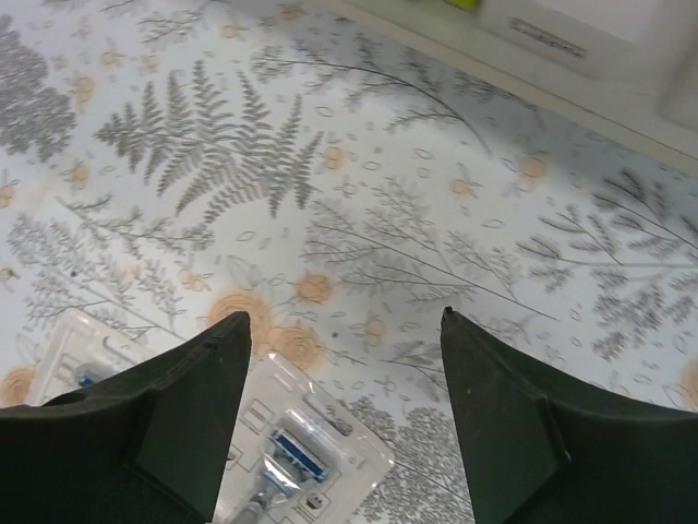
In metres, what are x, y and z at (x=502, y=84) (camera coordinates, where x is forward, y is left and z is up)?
(0.194, -0.070, 0.083)

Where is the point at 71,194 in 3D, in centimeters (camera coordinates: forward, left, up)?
(29.4, 19.2, 5.0)

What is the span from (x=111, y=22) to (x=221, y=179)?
5.31 inches

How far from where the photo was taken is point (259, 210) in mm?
272

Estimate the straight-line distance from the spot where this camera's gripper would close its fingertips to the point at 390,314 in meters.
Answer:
0.114

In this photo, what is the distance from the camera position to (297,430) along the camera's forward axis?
10.52 inches

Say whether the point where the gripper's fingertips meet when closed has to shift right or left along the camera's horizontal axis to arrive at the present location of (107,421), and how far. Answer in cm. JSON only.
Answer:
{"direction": "left", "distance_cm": 3.4}

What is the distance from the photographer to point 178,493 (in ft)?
0.288

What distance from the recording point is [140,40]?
283mm

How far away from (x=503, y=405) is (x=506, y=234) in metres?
0.174

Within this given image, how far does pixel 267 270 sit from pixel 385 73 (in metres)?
0.140

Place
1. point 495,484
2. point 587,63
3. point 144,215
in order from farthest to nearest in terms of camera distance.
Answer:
point 144,215, point 587,63, point 495,484

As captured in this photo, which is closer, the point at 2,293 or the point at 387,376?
the point at 387,376

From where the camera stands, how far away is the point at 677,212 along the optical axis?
23.2 centimetres

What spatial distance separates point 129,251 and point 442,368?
21.8 cm

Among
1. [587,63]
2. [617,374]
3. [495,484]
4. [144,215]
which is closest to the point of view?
[495,484]

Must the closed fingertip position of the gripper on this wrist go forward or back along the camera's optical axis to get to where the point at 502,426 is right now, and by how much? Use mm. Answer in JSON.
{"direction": "back", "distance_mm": 58}

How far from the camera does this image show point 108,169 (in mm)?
289

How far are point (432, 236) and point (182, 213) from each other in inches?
6.36

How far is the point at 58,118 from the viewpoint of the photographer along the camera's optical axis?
0.294m

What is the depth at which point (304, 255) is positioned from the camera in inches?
10.52

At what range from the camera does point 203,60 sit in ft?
0.905

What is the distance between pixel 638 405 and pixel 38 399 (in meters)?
0.358

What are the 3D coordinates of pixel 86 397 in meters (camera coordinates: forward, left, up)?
(0.075, 0.047, -0.023)

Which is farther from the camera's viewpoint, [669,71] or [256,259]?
[256,259]

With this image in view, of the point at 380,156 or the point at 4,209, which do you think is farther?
the point at 4,209

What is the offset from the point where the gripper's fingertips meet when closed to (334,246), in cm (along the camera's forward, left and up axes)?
(11.5, 0.8, 3.2)
